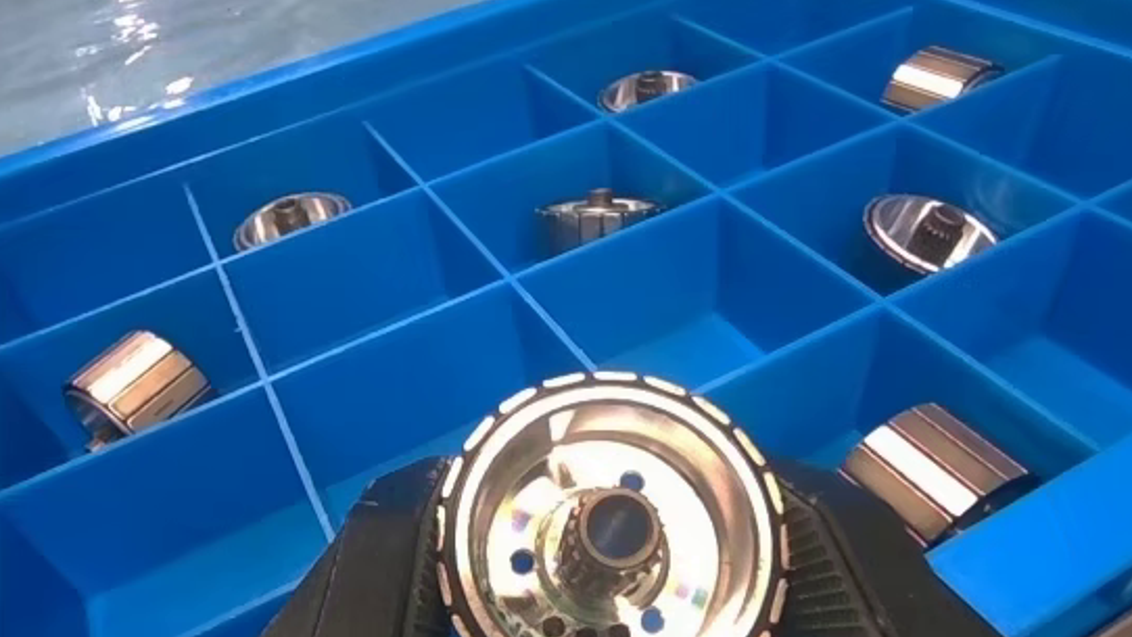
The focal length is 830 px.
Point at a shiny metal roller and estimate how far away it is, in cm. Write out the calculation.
Position in the image: (610, 539)
Edges: (441, 550), (782, 550)
Apparent size = 782 - 441 = 341 px
True size ~ 3.3 cm
Depth = focal length * true size / apparent size = 830 * 3.3 / 341 = 8.0 cm
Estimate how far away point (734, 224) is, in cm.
19.6
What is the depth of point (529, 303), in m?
0.17
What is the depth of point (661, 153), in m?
0.21
